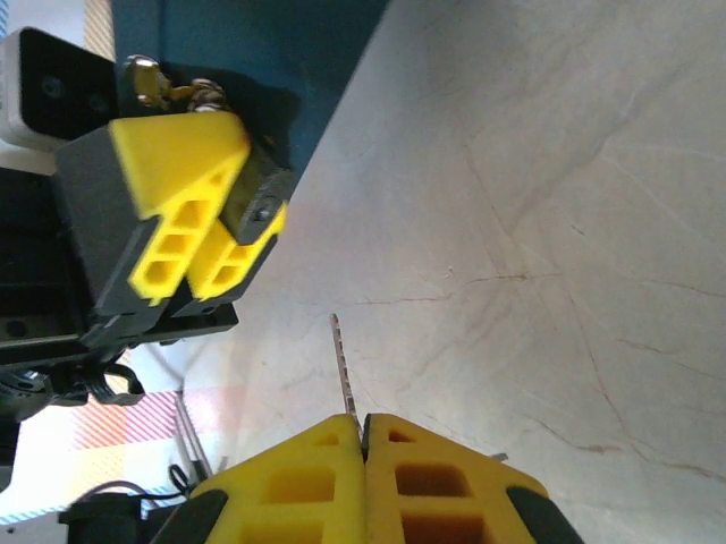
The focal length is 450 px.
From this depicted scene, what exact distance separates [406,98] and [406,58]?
0.063 feet

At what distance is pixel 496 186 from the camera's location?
0.514 feet

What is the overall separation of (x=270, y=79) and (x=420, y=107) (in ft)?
0.257

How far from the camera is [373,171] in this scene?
0.228m

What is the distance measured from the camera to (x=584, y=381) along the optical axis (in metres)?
0.125

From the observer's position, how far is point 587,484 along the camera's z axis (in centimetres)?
12.3

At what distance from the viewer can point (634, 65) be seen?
0.382 feet

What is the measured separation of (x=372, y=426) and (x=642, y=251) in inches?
3.28

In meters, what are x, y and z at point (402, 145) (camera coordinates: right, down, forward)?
(0.021, -0.060, 0.207)

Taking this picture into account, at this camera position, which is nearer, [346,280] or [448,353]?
[448,353]

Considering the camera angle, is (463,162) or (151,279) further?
(463,162)

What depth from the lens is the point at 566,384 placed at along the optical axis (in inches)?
5.11

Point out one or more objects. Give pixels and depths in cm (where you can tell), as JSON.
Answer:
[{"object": "key", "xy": [342, 368]}, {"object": "padlock", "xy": [149, 84], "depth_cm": 14.4}]

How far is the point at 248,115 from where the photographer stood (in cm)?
15.3

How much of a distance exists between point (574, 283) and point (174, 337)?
0.148 m

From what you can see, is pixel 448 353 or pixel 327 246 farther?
pixel 327 246

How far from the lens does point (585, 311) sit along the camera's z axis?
0.411ft

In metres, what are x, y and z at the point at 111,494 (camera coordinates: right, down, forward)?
(-0.259, 0.234, 0.466)
